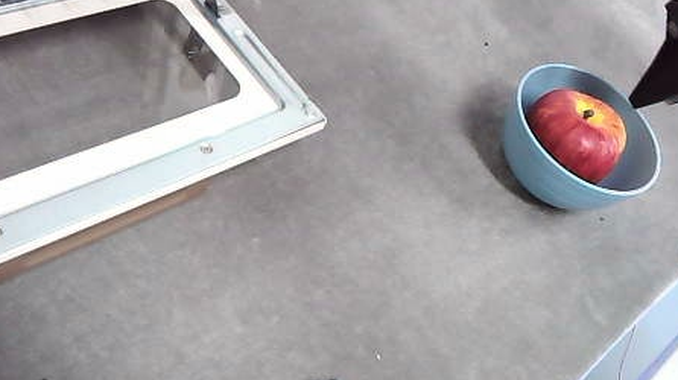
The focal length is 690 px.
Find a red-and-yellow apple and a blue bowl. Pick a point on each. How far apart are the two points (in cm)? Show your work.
Red-and-yellow apple: pixel (578, 131), depth ≈ 49.6 cm
Blue bowl: pixel (538, 171), depth ≈ 49.3 cm
Difference in the image plane ≈ 4.1 cm
Depth difference = 49.6 − 49.3 = 0.3 cm
Distance = √(difference in the image plane² + depth difference²) = √(4.1² + 0.3²) = 4.1 cm
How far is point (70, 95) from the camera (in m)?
0.43
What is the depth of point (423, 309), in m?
0.44
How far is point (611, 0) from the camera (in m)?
0.71
